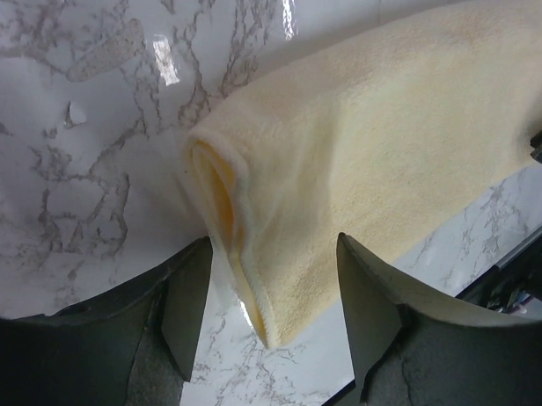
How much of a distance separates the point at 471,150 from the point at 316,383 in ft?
0.666

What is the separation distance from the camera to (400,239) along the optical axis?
0.199 meters

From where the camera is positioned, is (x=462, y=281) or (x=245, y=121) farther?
(x=462, y=281)

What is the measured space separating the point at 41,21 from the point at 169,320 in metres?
0.087

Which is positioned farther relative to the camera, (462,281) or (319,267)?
(462,281)

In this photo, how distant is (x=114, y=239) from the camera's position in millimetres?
129

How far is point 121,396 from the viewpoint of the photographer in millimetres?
70

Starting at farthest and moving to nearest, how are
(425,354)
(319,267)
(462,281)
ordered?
(462,281) > (319,267) > (425,354)

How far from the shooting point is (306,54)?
0.139m

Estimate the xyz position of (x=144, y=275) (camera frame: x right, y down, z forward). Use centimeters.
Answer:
(-3.7, 2.1, 10.0)

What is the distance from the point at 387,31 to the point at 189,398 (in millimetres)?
209

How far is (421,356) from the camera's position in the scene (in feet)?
0.206

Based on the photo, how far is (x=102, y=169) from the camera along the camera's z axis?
0.116 metres

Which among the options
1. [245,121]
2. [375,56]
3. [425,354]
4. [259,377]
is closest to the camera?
[425,354]

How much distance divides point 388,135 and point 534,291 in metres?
0.406

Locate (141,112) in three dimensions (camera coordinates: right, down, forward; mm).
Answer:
(-43, -30, 115)

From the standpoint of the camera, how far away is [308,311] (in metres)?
0.166

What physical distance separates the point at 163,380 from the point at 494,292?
421 millimetres

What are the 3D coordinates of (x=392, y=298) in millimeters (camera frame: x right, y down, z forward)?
(29, 23, 83)

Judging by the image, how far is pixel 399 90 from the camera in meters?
0.141

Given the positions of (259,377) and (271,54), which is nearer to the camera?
(271,54)

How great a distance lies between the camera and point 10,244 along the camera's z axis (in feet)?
0.363
